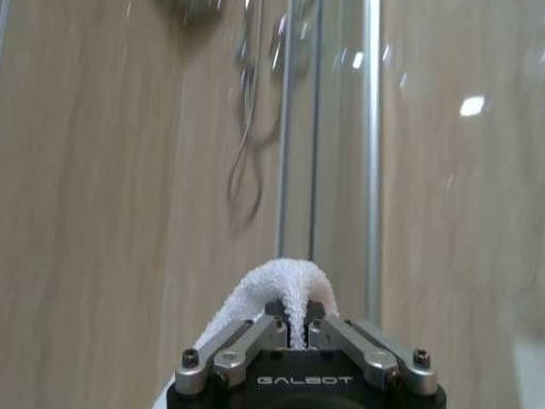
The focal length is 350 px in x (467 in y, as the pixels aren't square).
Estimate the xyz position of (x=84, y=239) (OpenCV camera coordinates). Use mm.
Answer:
(-583, 82, 1075)

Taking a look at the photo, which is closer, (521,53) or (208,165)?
(521,53)

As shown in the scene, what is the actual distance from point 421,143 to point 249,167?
1.854ft

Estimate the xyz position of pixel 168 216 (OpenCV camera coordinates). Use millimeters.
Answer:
(-416, 35, 1380)

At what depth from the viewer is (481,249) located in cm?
82.6

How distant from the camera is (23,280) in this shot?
2.930 ft

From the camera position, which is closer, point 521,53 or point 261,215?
point 521,53

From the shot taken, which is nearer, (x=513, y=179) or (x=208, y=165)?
(x=513, y=179)

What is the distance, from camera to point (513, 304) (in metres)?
0.772

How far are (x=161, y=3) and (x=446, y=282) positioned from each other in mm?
1278

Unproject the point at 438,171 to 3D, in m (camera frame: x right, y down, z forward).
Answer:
(0.435, -0.066, 0.905)

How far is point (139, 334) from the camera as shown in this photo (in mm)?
1246

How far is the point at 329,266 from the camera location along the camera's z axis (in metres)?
0.978

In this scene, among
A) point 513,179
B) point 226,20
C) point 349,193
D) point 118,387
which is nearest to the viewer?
point 513,179

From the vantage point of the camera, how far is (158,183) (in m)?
1.362

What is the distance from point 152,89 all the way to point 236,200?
0.495 meters

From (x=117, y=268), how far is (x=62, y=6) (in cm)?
64.3

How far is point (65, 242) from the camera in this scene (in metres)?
1.009

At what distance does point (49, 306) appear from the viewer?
957 mm

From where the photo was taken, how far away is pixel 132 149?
126.8cm

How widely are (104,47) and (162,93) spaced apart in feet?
0.871

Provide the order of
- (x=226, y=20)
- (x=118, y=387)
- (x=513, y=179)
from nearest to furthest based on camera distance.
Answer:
(x=513, y=179) → (x=118, y=387) → (x=226, y=20)

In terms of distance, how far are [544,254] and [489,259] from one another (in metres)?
0.105
